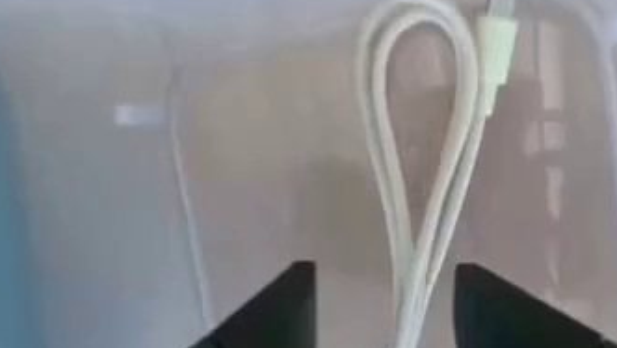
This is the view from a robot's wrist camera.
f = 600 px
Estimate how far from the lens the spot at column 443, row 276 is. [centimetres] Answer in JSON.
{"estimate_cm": 16.3}

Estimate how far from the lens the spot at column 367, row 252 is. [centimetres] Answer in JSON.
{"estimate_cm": 16.7}

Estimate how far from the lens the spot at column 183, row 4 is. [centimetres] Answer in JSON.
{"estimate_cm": 17.5}

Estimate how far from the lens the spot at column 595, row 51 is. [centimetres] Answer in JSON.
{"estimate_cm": 15.0}

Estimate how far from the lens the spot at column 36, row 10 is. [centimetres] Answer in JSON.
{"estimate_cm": 18.7}

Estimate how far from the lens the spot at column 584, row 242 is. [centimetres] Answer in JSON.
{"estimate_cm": 15.4}

